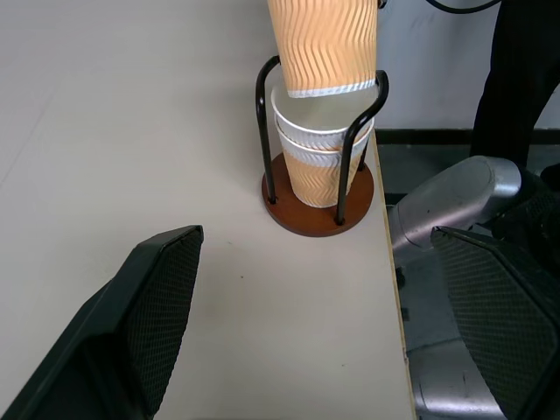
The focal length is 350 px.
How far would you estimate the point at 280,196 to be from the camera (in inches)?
12.53

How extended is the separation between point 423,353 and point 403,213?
20.7cm

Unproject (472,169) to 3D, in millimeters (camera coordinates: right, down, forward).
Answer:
(240, -54, 428)

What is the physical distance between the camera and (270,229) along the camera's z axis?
0.313 metres

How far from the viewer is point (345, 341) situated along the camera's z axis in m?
0.260

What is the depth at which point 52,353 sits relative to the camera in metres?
0.057

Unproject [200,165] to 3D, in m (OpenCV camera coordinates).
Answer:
(-0.082, -0.047, 0.353)

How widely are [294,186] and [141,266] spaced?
235 millimetres

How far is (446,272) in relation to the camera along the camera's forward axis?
97 mm

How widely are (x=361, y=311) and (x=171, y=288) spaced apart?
0.721 ft

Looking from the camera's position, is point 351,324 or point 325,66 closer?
point 325,66

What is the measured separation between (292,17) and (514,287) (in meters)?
0.160

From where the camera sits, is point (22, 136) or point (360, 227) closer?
point (360, 227)

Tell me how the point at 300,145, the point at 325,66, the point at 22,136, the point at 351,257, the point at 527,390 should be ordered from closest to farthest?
the point at 527,390 → the point at 325,66 → the point at 300,145 → the point at 351,257 → the point at 22,136

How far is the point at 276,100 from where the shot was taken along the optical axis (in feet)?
0.758

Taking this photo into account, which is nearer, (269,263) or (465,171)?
(269,263)

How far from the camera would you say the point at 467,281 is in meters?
0.085

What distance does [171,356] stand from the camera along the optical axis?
7.9 centimetres

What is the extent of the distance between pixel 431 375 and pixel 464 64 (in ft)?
2.617

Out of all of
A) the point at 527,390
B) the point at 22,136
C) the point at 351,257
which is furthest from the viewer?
the point at 22,136

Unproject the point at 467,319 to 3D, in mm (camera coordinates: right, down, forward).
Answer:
(47, 27, 85)

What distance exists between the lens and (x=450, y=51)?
2.818 feet

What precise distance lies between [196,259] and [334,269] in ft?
0.677
